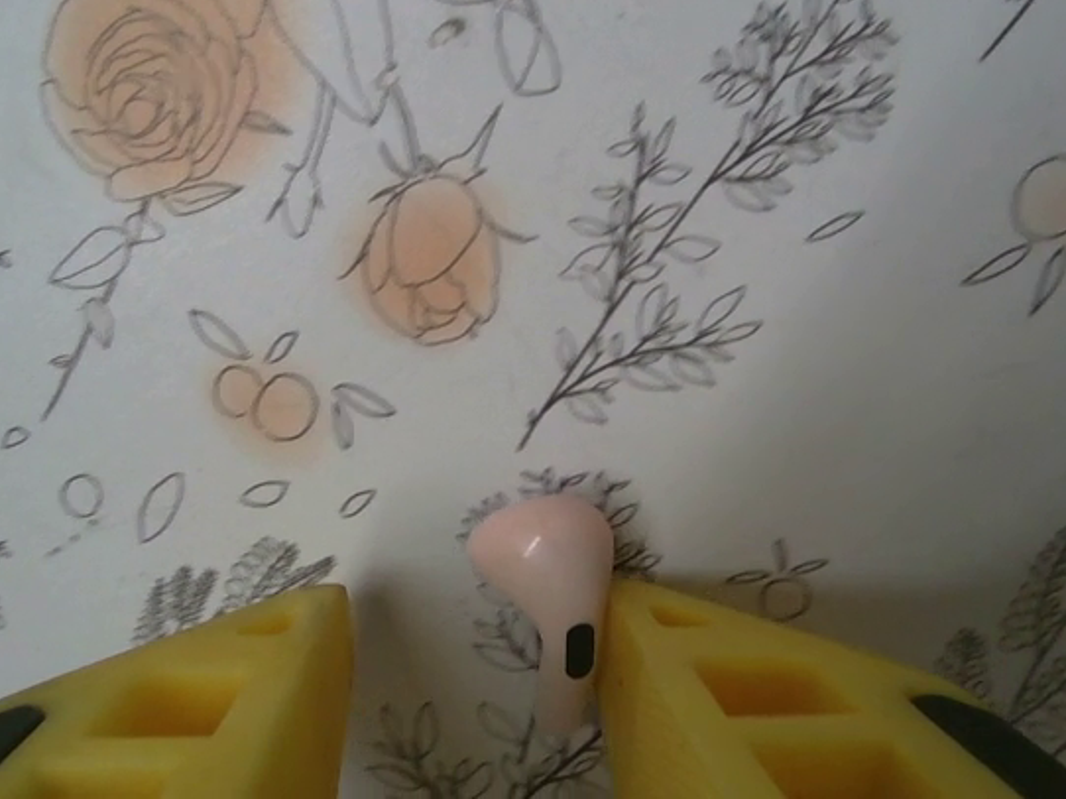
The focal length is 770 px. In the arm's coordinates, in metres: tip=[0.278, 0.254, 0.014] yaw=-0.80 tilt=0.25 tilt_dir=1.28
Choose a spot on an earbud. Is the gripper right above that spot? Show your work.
Earbud: at (541, 587)
Going straight down, the gripper lands at: (474, 603)
Offset right in the image ≈ 0.009 m
Offset up in the image ≈ 0.008 m
Image right, in the arm's axes = (cos(yaw), sin(yaw)) = (cos(-0.80), sin(-0.80)) = (0.697, -0.717)
Image up, in the arm's axes = (-sin(yaw), cos(yaw)) = (0.717, 0.697)
Move = offset right · image right + offset up · image up = 0.009 · (0.697, -0.717) + 0.008 · (0.717, 0.697) = (0.012, -0.001) m
Goal = tip + move = (0.278, 0.254) + (0.012, -0.001) = (0.290, 0.253) m
Length of the move = √(0.012² + (-0.001)²) = 0.012 m
Lined up (within 0.02 m)? 0.012 < 0.02, so yes
